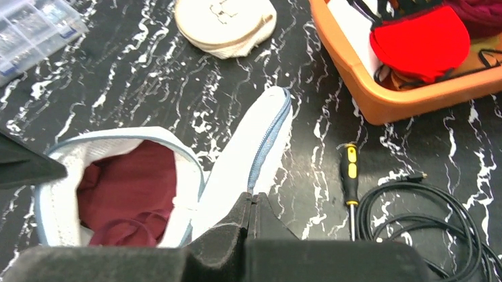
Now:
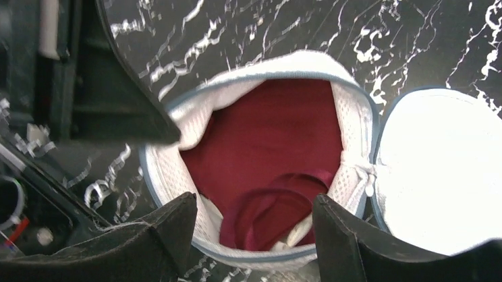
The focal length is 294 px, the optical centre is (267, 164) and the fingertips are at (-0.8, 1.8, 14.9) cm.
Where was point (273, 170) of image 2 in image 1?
[137, 209]
